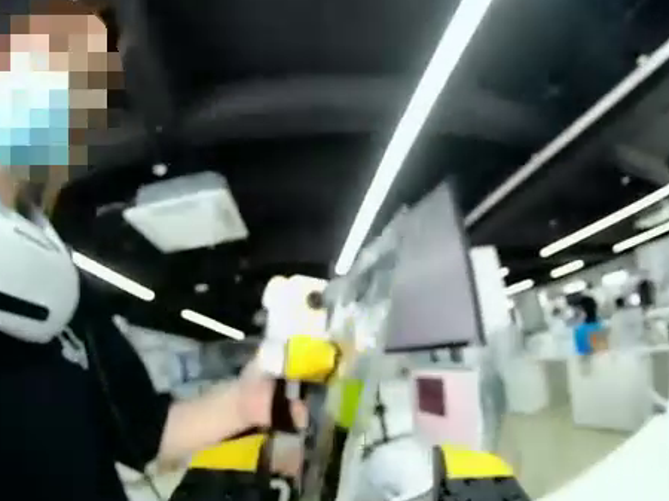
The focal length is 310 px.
1. Which is closer to where the photo was taken from, the point at column 119, row 263 or the point at column 577, row 254?
A. the point at column 119, row 263
B. the point at column 577, row 254
A. the point at column 119, row 263
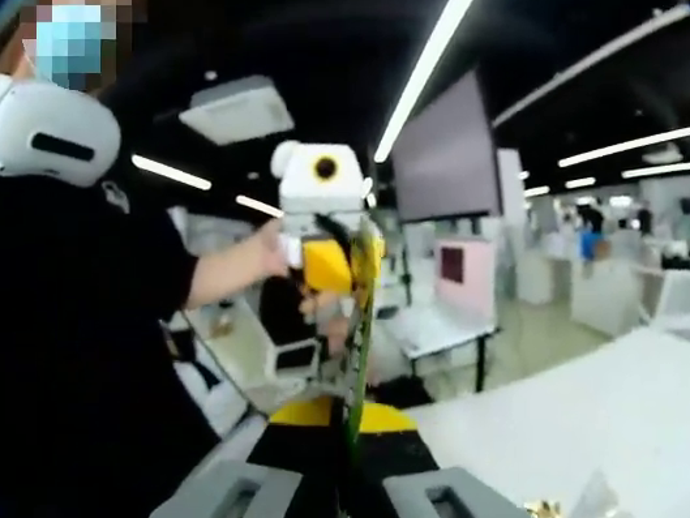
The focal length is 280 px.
2. Which is closer to where the photo was taken from, the point at column 260, row 125 or the point at column 514, row 476?
A. the point at column 514, row 476
B. the point at column 260, row 125
A. the point at column 514, row 476
